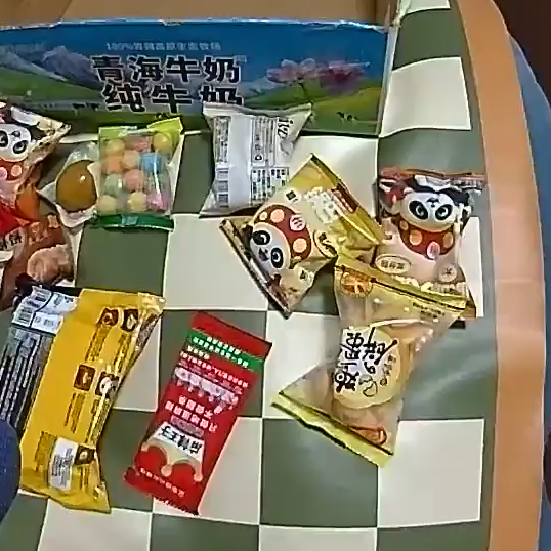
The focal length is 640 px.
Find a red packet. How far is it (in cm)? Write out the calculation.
Position in the image: (197, 414)
Edges: (159, 395), (233, 429)
Apparent span = √((233 − 159)² + (429 − 395)²) = 81 px
Physical span ≈ 5.7 cm
Distance from the camera = focal length × physical span ÷ apparent span = 640 × 5.7 ÷ 81 = 45.0 cm
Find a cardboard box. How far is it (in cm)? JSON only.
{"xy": [184, 55], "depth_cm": 43.6}
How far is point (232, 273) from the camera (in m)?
0.46
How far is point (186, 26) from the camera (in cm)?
41.1
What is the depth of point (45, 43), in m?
0.43
